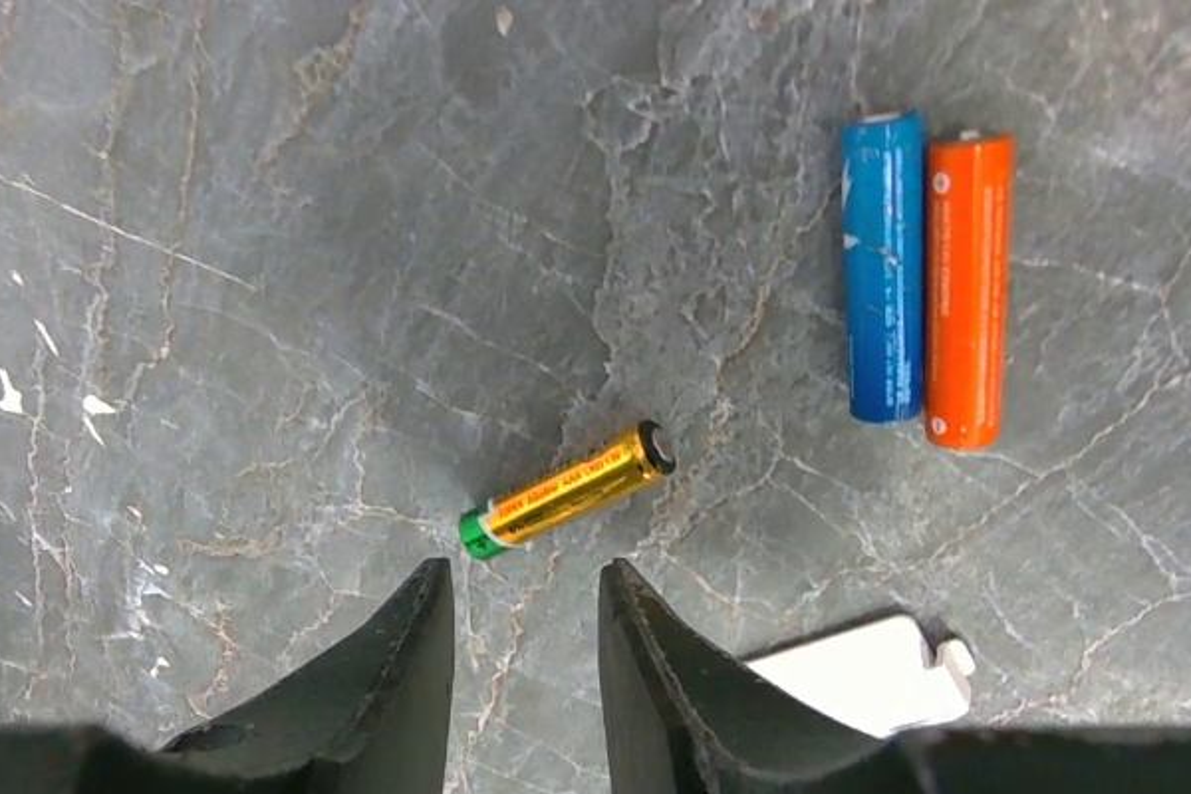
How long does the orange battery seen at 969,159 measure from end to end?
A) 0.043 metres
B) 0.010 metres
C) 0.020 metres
A
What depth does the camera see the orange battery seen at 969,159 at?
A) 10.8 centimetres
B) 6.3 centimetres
A
